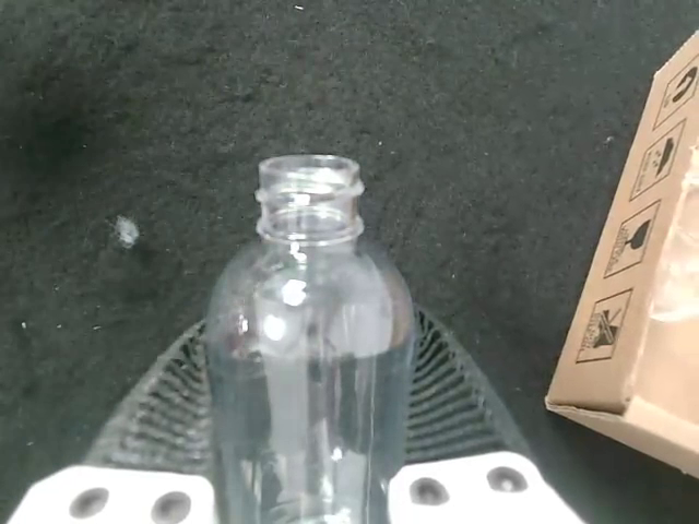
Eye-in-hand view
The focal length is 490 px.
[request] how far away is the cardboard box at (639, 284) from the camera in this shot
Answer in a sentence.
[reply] I'd estimate 14.3 cm.
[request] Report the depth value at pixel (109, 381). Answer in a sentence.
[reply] Pixel (109, 381) sits about 17.6 cm away.
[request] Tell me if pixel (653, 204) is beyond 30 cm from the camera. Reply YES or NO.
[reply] NO
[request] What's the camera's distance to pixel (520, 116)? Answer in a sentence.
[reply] It's 20.0 cm away.
